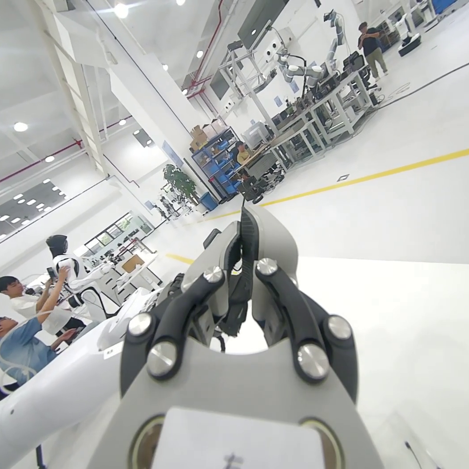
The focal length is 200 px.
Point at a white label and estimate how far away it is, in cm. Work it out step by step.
Pixel: (196, 439)
Endpoints: (160, 438), (319, 438)
Span in pixels = 319 - 160 = 159 px
Actual span ≈ 3.6 cm
Distance from the camera = focal length · actual span / span in pixels = 200 · 3.6 / 159 = 4.5 cm
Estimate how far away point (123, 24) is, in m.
3.97
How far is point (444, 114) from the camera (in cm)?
208.7
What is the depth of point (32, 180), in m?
5.32
